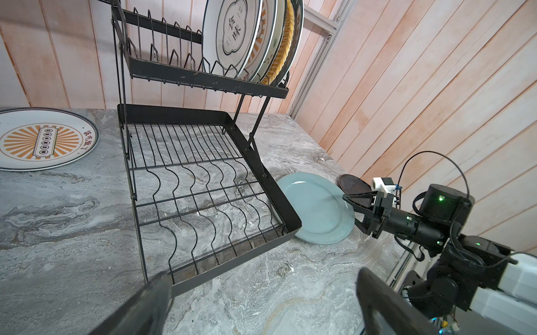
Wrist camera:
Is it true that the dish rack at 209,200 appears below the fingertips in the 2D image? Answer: No.
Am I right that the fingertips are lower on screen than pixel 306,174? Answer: Yes.
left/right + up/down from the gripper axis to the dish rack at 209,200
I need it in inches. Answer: Move 5 in left and 6 in down.
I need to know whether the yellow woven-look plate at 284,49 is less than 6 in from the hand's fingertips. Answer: No.
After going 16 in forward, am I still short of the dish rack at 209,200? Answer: No.
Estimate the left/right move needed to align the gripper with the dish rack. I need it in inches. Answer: About 5 in left, I think.
